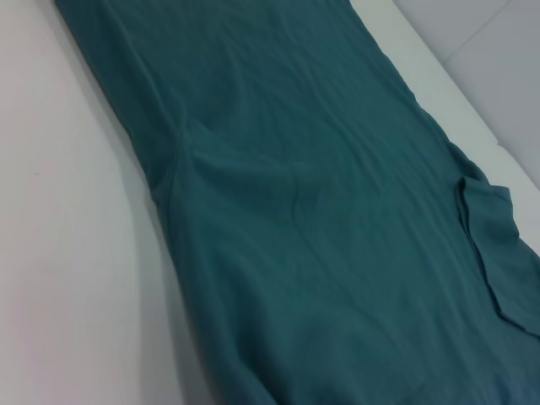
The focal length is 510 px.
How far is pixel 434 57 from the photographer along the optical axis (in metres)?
0.991

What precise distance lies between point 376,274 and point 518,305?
204 mm

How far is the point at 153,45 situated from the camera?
34.8 centimetres

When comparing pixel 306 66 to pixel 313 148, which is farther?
pixel 306 66

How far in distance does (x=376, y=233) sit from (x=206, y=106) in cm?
15.4

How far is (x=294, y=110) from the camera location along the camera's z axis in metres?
0.429

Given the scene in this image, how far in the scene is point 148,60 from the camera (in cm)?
30.9

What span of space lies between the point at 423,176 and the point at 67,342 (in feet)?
1.355

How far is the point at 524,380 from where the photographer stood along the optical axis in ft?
1.283

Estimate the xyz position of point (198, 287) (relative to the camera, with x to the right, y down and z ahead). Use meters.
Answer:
(-0.029, 0.036, 0.226)

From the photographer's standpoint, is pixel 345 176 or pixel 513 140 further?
pixel 513 140

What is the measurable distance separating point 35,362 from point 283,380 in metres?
0.098

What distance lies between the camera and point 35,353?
17.7 centimetres

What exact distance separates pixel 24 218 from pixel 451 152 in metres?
0.538

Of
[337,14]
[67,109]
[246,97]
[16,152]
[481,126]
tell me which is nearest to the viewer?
[16,152]

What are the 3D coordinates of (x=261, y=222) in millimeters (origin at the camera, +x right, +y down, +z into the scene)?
(-2, 9, 289)

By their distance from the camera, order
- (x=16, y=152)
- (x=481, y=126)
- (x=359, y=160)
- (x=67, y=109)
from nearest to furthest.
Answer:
(x=16, y=152)
(x=67, y=109)
(x=359, y=160)
(x=481, y=126)

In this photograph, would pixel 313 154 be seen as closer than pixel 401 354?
No

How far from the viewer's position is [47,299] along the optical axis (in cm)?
19.2

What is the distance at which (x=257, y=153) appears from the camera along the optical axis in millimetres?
346

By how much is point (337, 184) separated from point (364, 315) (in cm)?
12.3

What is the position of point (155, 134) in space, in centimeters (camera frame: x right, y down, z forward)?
(-5.6, -3.7, 26.8)

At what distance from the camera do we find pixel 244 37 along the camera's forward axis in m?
0.456
